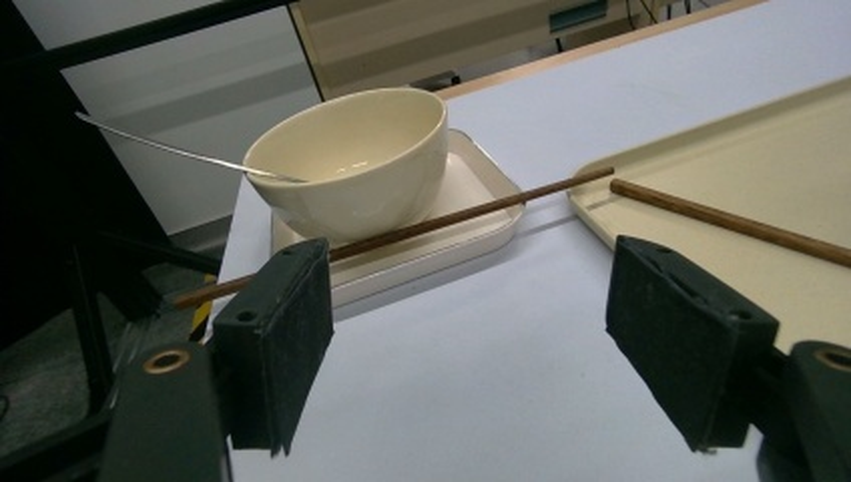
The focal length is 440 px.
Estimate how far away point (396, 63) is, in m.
1.42
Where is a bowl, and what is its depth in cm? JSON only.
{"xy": [362, 145], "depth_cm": 30.2}
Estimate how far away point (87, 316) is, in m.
1.09
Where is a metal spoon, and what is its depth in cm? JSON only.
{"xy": [263, 175], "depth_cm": 23.8}
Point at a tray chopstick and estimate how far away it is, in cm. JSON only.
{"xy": [211, 292], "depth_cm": 23.1}
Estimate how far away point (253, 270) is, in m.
0.28
